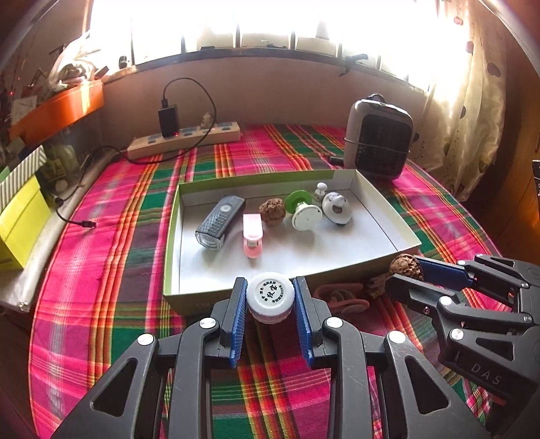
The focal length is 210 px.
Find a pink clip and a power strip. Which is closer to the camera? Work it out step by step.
Pink clip: at (252, 220), depth ≈ 20.0 cm
Power strip: at (227, 131), depth ≈ 38.9 cm
Depths: 20.0 < 38.9
Closer to the camera: pink clip
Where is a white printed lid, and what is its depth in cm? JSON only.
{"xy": [270, 293], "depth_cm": 10.6}
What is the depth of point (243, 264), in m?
0.189
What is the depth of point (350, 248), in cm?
21.0
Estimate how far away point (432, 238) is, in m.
0.229
